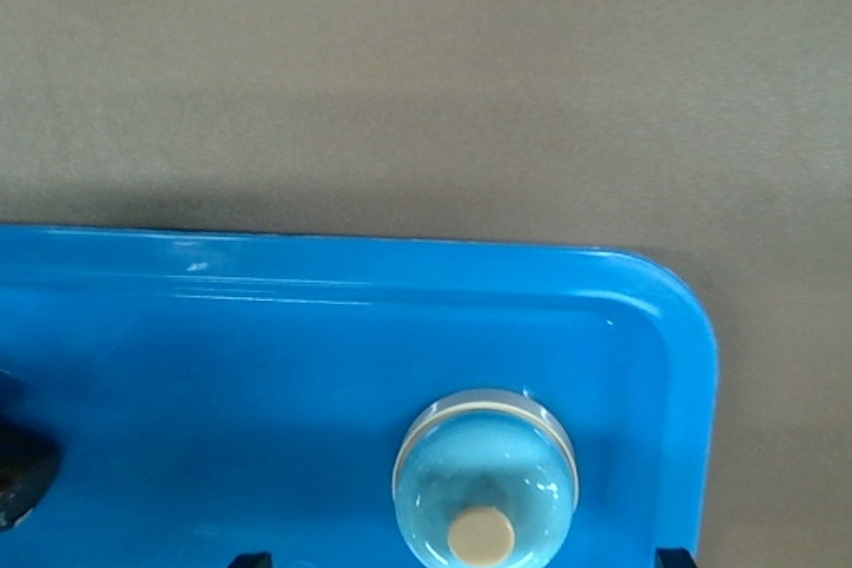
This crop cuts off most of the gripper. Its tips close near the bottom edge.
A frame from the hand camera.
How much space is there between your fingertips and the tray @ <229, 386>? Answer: 11.2 cm
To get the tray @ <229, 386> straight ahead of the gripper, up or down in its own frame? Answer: up
